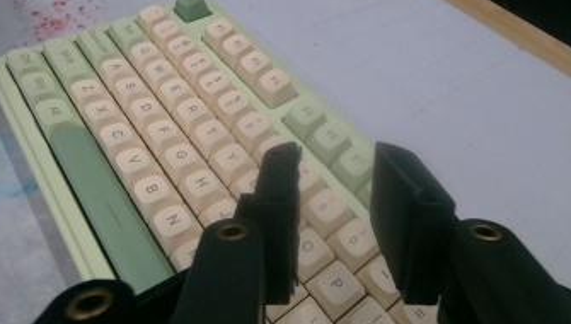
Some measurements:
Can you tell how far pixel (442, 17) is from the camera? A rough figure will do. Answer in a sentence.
Measured from the camera, pixel (442, 17) is 35 cm away.
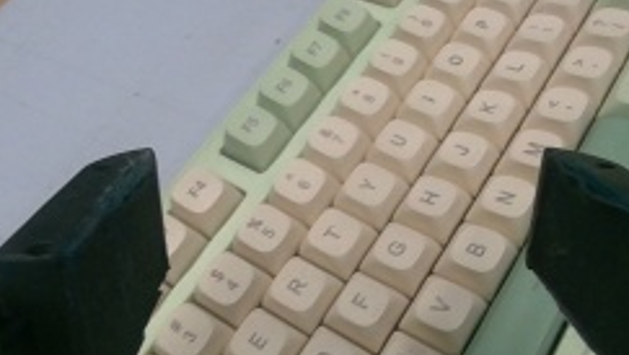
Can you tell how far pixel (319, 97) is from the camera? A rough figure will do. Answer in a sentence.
Measured from the camera, pixel (319, 97) is 20 cm away.
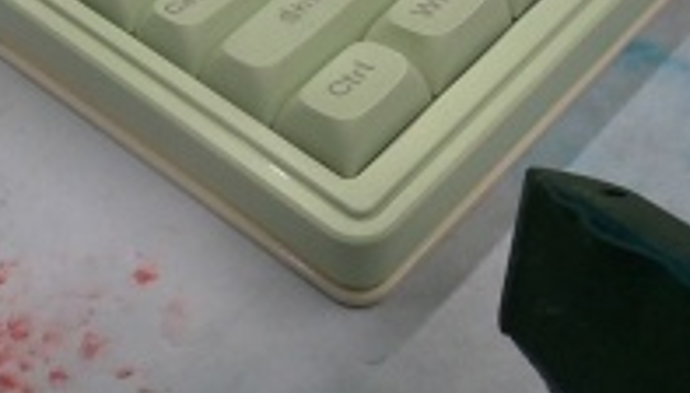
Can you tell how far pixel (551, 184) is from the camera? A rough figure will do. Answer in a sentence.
Measured from the camera, pixel (551, 184) is 10 cm away.
